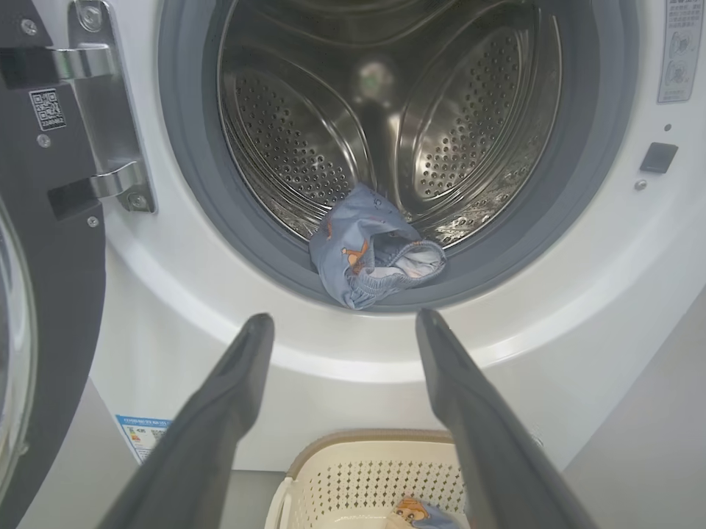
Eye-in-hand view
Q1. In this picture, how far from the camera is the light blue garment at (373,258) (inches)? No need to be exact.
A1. 14

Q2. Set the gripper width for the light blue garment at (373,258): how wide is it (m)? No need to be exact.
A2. 0.11

